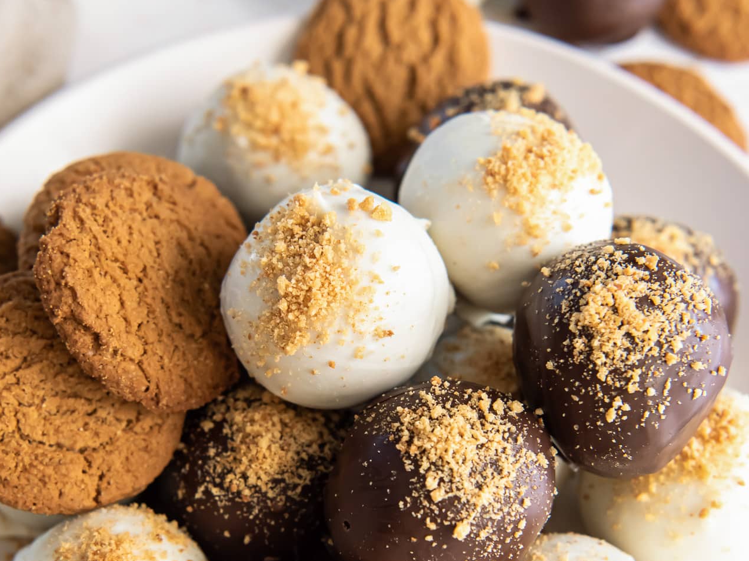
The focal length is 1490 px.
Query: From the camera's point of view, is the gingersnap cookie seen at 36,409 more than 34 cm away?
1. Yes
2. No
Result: 2
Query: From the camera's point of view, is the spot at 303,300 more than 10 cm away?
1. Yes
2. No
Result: 1
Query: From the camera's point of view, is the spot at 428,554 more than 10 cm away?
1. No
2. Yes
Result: 2
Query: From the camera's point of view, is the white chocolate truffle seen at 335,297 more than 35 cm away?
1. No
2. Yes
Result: 1
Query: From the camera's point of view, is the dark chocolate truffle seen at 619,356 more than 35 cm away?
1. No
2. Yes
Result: 1
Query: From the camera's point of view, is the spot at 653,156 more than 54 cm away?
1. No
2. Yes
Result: 1
